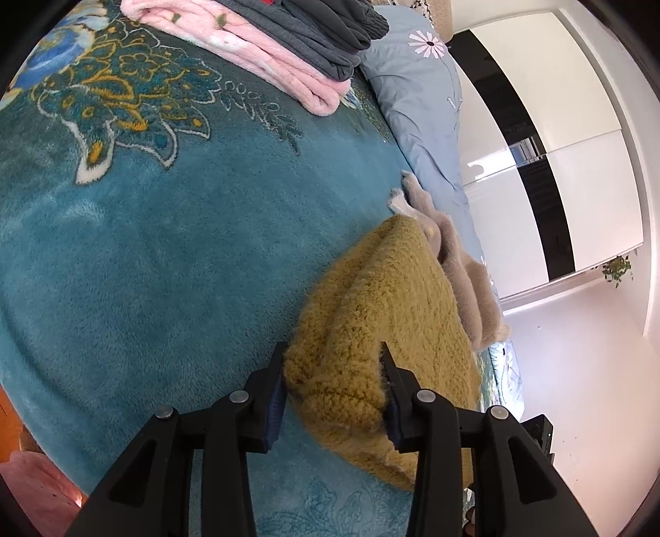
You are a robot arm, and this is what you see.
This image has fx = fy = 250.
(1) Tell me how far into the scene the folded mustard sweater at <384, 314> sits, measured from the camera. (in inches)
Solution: Around 4.8 inches.
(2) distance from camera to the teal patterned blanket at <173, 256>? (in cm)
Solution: Close to 9.9 centimetres.
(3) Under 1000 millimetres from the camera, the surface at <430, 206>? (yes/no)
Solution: yes
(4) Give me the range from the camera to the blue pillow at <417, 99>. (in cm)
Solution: Depth: 56.3 centimetres.
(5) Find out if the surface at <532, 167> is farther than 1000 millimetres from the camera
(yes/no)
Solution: yes
